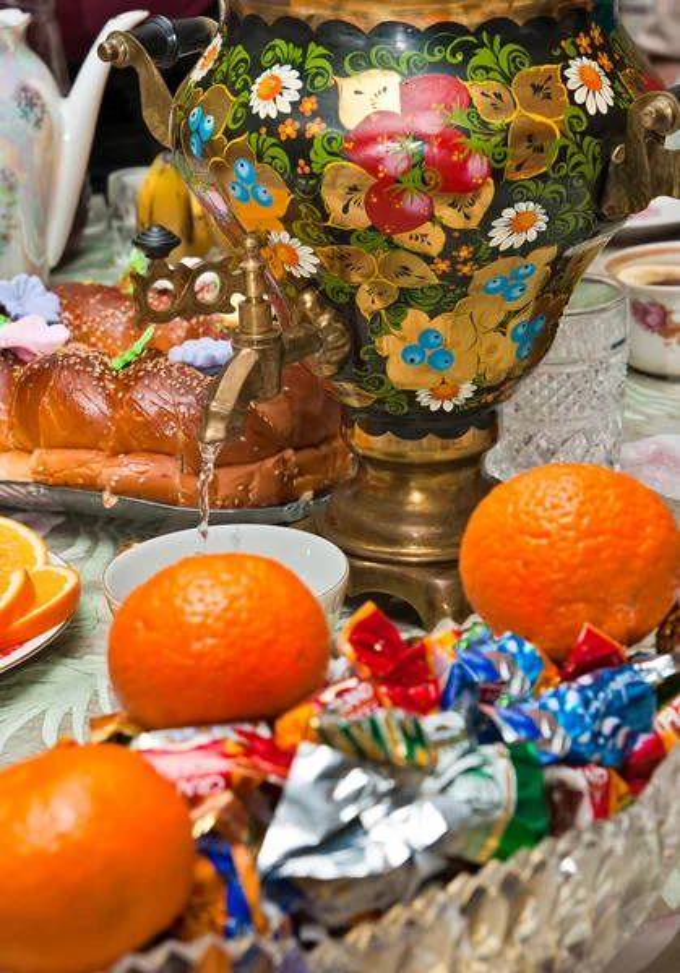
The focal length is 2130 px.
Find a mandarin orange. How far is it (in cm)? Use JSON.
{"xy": [218, 642], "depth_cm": 65.6}
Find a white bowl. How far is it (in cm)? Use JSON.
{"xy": [232, 540], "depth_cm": 90.8}
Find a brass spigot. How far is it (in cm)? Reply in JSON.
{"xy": [249, 333], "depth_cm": 83.2}
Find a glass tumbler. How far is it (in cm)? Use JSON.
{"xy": [572, 390], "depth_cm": 103.9}
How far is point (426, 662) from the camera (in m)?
0.693
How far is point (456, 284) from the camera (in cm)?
85.5
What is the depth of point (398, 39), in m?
0.832
